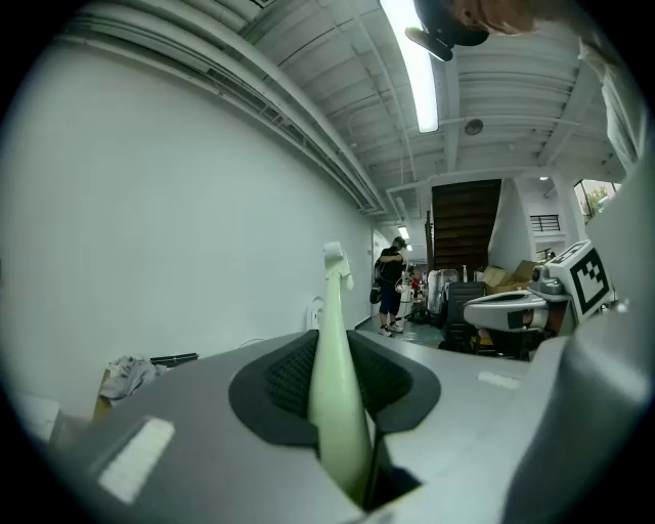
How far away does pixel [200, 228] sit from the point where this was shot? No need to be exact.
Around 0.8 meters
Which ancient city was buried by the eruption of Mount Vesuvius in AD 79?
Pompeii was buried by the eruption of Mount Vesuvius in AD 79.
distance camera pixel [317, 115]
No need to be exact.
Around 1.0 meters
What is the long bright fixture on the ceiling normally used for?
Lighting the room
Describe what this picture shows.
A fisheye view of an indoor space with a pale green tapered object in the foreground, a white wall on the left, and a person standing in the background near boxes and equipment.
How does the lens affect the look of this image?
The wide fisheye lens bends straight lines and leaves the corners black.
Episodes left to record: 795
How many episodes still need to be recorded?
795 episodes
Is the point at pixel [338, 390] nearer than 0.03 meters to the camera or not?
No
